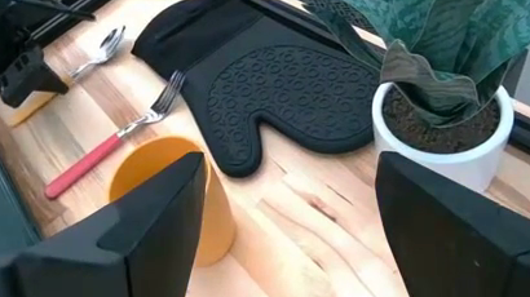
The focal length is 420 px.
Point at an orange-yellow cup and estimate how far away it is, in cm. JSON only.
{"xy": [160, 150], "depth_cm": 32.6}
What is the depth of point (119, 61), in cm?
56.5
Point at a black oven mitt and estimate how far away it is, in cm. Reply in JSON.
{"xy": [272, 75], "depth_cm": 45.7}
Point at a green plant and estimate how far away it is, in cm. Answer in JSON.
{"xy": [464, 4], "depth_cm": 21.0}
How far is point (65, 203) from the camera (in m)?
0.436
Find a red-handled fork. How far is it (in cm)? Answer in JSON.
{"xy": [160, 107], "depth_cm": 48.4}
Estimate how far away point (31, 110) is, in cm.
54.5
